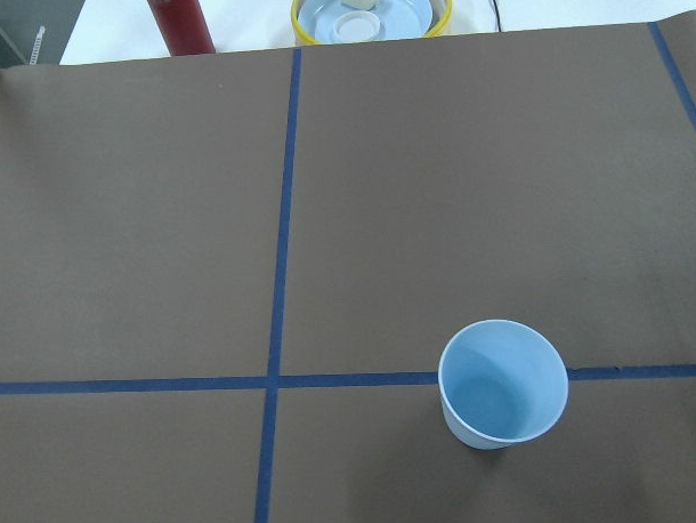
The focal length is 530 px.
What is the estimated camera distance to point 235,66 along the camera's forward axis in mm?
611

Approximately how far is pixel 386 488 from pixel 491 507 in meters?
0.073

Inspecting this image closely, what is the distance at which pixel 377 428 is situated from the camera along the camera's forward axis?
1.312ft

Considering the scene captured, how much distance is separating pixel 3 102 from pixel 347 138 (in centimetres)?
41.4

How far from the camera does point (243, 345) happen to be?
441 mm

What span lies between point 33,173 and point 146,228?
0.160 meters

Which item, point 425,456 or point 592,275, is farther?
point 592,275

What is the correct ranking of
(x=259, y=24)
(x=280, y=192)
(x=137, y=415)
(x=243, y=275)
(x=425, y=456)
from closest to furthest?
(x=425, y=456) → (x=137, y=415) → (x=243, y=275) → (x=280, y=192) → (x=259, y=24)

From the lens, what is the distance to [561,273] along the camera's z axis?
450 mm

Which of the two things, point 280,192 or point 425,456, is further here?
point 280,192

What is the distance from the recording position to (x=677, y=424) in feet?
1.262

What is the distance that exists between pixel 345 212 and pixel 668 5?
2.028 ft

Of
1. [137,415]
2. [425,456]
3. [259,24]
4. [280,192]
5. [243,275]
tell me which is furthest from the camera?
[259,24]

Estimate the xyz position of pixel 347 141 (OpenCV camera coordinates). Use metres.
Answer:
(-0.001, -0.123, 0.543)

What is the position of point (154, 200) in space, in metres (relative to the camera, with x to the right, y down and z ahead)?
(-0.193, -0.061, 0.526)

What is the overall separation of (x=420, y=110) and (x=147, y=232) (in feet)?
0.990

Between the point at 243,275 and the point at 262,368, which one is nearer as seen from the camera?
the point at 262,368

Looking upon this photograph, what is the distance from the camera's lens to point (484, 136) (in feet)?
1.738

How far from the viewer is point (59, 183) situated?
1.794ft

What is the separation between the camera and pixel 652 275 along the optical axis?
1.448 feet

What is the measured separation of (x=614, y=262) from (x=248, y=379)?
321 mm

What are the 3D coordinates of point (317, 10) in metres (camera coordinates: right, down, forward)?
(-0.043, -0.359, 0.757)

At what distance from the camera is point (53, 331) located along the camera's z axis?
1.517 ft
